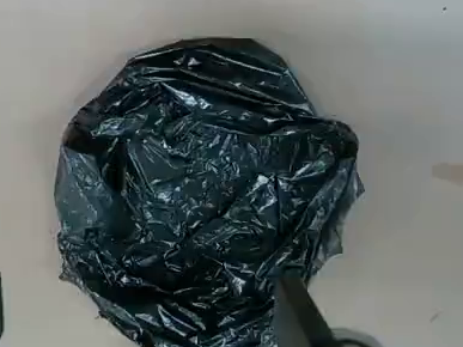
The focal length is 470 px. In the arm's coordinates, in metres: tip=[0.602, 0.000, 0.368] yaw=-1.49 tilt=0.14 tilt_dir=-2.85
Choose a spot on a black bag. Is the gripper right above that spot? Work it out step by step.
Black bag: at (205, 183)
Spot straight below the gripper: (153, 95)
Error right in the picture ≈ 0.058 m
Error up in the picture ≈ -0.109 m
Picture right, in the arm's axes = (cos(yaw), sin(yaw)) = (cos(-1.49), sin(-1.49)) = (0.081, -0.997)
Picture up, in the arm's axes = (-sin(yaw), cos(yaw)) = (0.997, 0.081)
Move = error right * picture right + error up * picture up = 0.058 * (0.081, -0.997) + (-0.109) * (0.997, 0.081) = (-0.104, -0.067) m
Target = tip + move = (0.602, 0.000) + (-0.104, -0.067) = (0.498, -0.067) m
Distance to move = sqrt((-0.104)^2 + (-0.067)^2) = 0.124 m
Lined up (within 0.02 m)? 0.124 >= 0.02, so no
